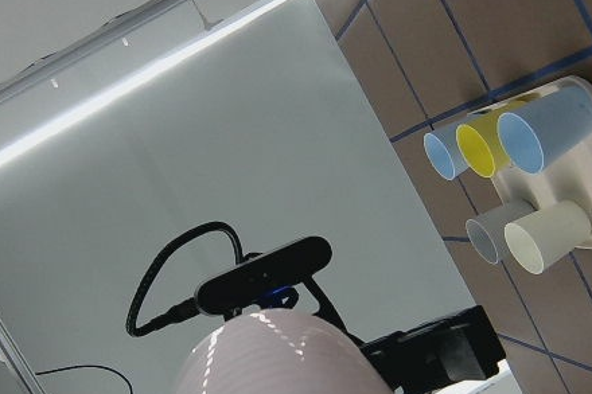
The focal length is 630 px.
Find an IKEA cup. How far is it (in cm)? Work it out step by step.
Pixel: (537, 132)
Edge pixels: (533, 101), (566, 151)
Apparent span = √((566 − 533)² + (151 − 101)²) = 60 px
Actual span ≈ 6.3 cm
Depth = focal length × actual span ÷ apparent span = 630 × 6.3 ÷ 60 = 66.2 cm
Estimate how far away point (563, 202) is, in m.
0.811
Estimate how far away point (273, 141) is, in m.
2.437
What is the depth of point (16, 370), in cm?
131.7
